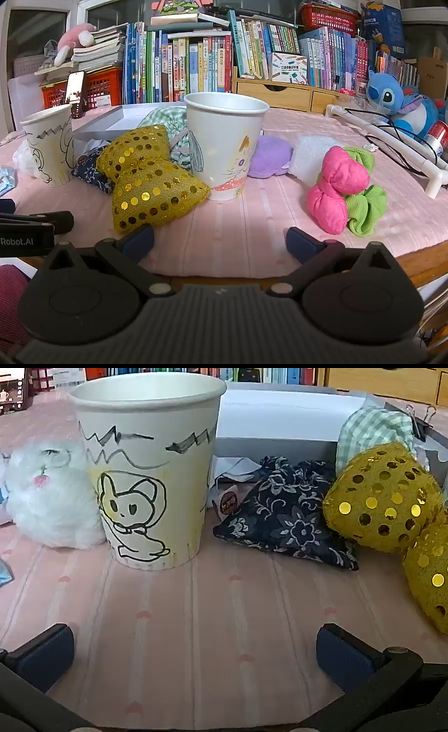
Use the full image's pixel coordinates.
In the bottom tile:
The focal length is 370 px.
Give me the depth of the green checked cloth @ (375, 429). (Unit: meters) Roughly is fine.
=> 0.22 m
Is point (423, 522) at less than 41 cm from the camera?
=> yes
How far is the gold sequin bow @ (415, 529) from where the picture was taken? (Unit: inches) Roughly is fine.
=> 7 in
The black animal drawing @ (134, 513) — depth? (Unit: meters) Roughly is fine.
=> 0.17 m
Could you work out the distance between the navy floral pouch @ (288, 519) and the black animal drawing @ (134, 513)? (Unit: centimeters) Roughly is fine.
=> 8 cm
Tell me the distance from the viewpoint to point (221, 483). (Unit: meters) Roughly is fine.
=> 0.23 m
